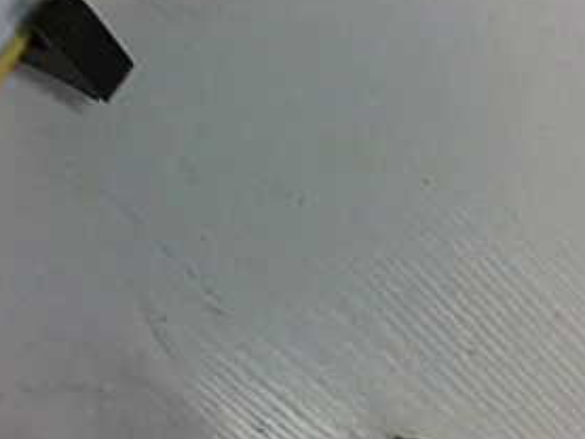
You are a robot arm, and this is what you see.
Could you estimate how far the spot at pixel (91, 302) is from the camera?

18.4 centimeters

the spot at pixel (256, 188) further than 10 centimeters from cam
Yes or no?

yes

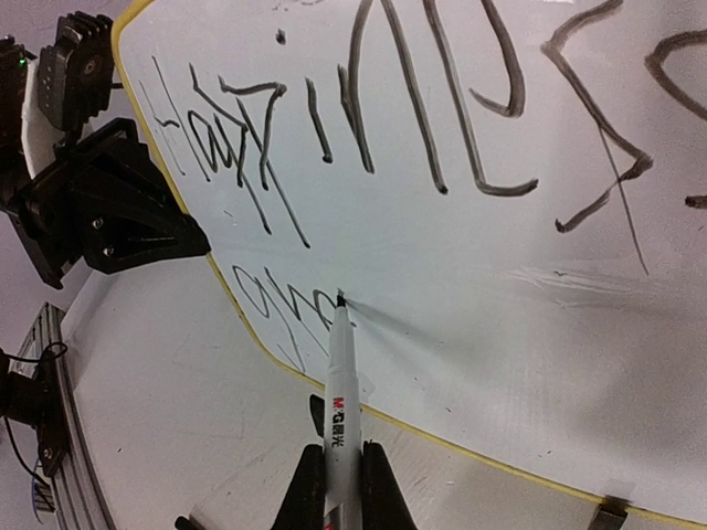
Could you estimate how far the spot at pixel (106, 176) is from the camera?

16.7 centimeters

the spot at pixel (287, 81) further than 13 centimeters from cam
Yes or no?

no

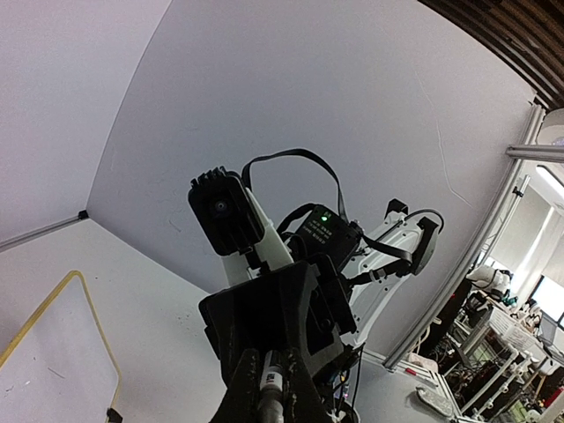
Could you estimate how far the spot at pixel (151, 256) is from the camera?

82.7 centimeters

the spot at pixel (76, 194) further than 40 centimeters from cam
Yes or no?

yes

